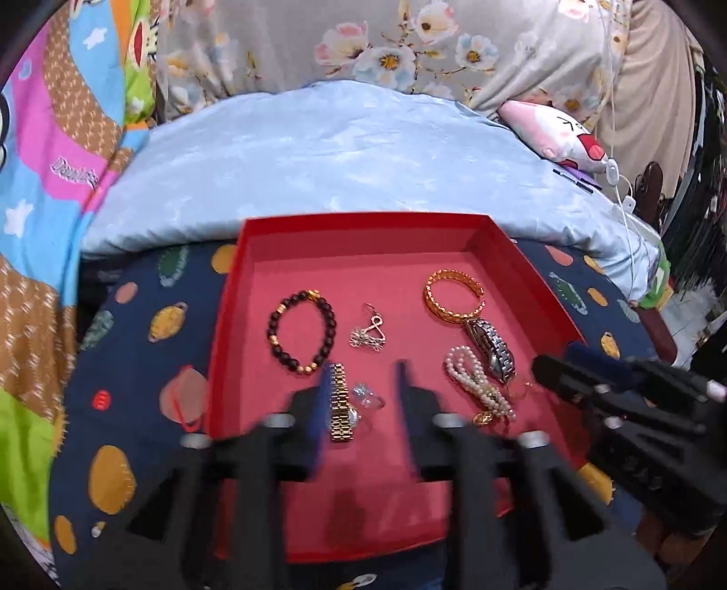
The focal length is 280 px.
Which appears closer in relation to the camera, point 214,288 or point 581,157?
point 214,288

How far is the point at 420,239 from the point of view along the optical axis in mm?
270

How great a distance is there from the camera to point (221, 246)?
0.264 meters

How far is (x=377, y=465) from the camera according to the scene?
5.63 inches

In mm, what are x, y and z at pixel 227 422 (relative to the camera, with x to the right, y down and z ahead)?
(-75, 71, 130)

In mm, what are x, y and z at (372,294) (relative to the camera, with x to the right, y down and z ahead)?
(8, -1, 238)

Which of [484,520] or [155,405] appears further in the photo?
[155,405]

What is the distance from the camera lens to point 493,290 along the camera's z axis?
0.838 feet

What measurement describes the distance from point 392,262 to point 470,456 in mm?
219

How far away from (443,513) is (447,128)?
2.673 ft

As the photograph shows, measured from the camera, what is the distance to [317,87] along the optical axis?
75.6 cm

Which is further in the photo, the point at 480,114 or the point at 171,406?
the point at 480,114

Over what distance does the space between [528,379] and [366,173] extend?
298 mm

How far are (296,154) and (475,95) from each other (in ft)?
2.887

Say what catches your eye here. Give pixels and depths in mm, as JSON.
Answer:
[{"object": "gold link watch", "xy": [341, 403], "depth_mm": 161}, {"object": "shallow red cardboard tray", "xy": [363, 263], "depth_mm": 262}]

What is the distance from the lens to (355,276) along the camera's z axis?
0.821 ft

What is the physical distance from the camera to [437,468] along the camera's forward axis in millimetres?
64

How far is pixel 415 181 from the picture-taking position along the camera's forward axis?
339 millimetres
